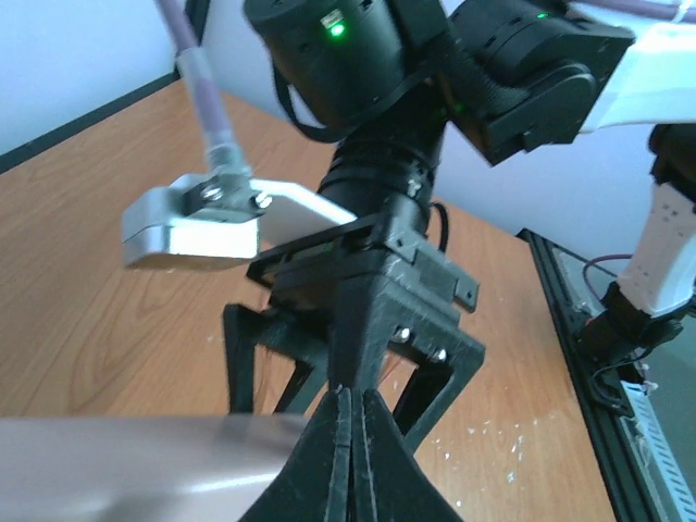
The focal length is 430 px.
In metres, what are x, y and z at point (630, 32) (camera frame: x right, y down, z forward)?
(0.139, -0.112, 0.205)

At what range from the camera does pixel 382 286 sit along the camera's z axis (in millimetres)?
136

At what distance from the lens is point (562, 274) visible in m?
0.784

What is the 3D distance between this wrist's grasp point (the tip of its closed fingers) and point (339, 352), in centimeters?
4.7

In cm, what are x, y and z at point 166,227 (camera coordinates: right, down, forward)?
(-5.7, -1.1, 13.6)

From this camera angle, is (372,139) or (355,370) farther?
(372,139)

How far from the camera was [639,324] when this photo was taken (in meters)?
0.536

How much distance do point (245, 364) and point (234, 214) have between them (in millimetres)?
87

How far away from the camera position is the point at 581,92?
0.637 feet

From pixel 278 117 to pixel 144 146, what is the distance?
318mm

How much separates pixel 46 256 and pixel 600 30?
0.434m

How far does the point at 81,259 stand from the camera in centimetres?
38.4

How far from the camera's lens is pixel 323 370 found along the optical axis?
9.09 inches

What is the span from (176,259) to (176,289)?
0.279 metres

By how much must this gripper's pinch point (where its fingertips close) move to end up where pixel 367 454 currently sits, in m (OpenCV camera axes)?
(0.002, -0.004, -0.028)

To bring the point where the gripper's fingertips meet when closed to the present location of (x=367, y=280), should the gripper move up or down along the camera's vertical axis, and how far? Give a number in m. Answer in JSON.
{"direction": "up", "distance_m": 0.029}

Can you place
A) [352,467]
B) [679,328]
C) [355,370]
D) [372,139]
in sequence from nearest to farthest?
[352,467]
[355,370]
[372,139]
[679,328]

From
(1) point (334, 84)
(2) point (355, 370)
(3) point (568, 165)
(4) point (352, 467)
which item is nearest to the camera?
(4) point (352, 467)

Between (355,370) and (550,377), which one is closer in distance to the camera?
(355,370)

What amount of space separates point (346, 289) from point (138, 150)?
1.592 feet

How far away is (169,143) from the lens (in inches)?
22.37

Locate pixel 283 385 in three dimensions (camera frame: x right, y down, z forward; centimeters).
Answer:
(-5.5, 11.0, 37.9)

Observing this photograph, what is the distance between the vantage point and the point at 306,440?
7.0 centimetres

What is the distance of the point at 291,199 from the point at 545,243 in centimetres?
81.7

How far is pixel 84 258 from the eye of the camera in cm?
38.6

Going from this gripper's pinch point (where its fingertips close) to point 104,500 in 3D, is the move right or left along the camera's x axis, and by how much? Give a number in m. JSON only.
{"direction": "left", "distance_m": 0.054}
